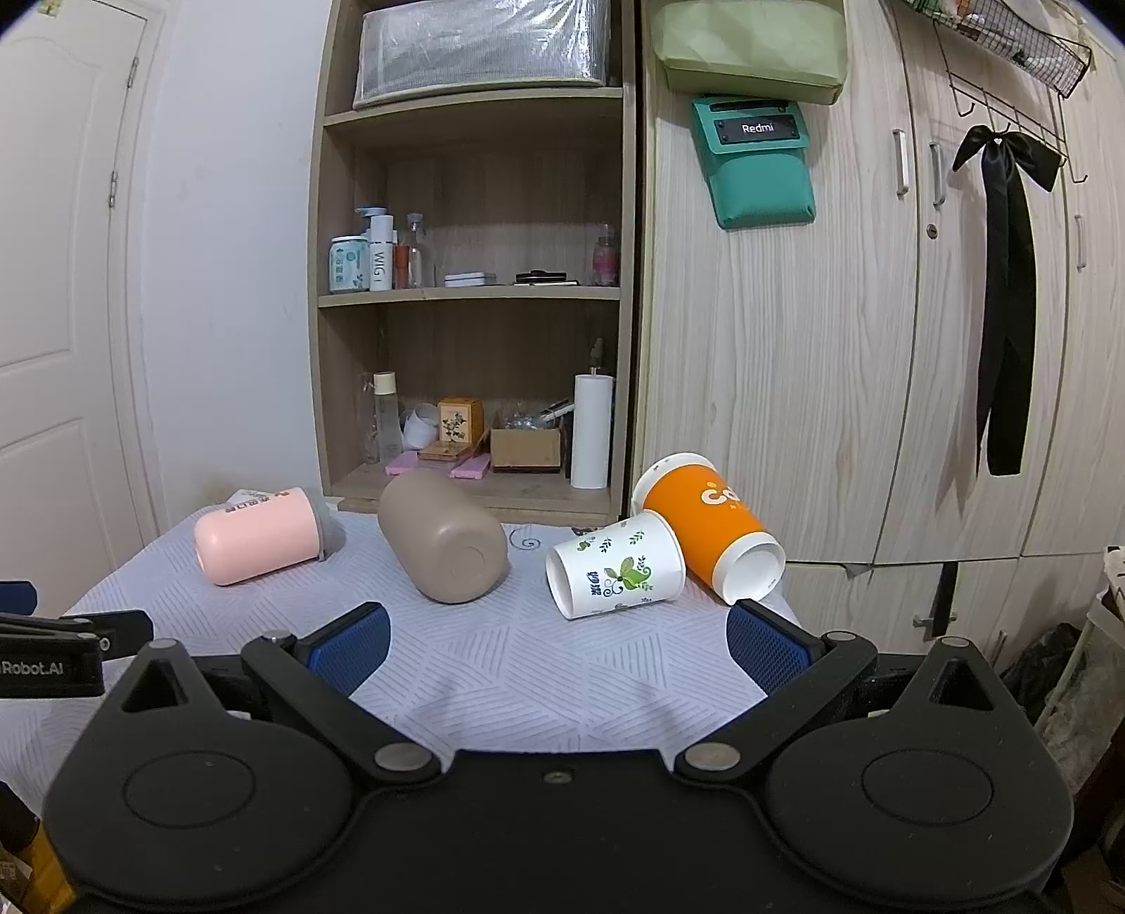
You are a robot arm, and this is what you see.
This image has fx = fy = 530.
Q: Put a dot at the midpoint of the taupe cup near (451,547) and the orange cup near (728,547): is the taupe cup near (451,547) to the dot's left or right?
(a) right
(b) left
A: (b)
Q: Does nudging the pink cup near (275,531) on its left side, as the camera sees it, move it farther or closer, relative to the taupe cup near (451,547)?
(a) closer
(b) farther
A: (a)
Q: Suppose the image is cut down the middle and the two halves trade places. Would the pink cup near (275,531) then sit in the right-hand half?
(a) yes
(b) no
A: (a)
